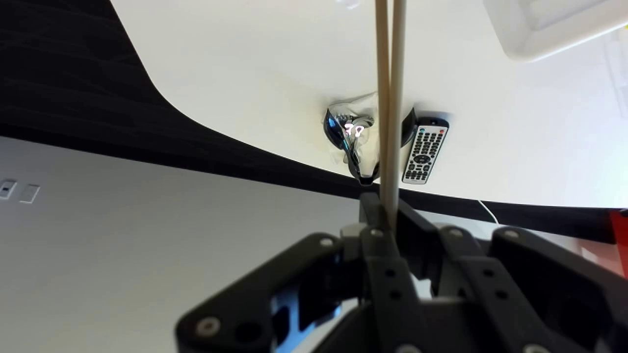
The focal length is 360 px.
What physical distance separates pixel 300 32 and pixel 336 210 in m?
2.386

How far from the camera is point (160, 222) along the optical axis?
2592 millimetres

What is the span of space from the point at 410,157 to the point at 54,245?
2.667 metres

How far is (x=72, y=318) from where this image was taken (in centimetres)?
227.5

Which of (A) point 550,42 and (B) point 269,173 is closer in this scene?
(A) point 550,42

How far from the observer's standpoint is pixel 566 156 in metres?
0.645

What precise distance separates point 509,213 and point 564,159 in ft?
7.456

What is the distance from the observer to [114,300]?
92.41 inches

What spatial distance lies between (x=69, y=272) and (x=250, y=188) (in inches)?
51.67

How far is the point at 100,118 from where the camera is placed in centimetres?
236.4

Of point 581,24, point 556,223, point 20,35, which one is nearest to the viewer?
point 581,24

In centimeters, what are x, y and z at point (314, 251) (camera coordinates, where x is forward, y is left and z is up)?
(11.5, 0.0, -2.4)

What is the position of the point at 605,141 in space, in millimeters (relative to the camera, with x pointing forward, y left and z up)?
(598, -479, 59)

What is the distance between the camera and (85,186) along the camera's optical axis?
103.50 inches

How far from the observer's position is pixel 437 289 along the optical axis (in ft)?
0.366

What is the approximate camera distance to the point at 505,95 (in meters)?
0.534

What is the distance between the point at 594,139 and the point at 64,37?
2080mm

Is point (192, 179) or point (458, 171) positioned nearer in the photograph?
point (458, 171)

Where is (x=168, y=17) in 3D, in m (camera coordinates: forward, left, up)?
(0.486, 0.199, 0.216)

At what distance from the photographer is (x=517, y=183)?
0.749 m

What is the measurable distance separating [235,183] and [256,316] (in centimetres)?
277.0

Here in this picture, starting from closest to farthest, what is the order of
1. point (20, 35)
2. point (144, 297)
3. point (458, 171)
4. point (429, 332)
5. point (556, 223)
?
1. point (429, 332)
2. point (458, 171)
3. point (20, 35)
4. point (144, 297)
5. point (556, 223)

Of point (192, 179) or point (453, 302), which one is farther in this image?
point (192, 179)
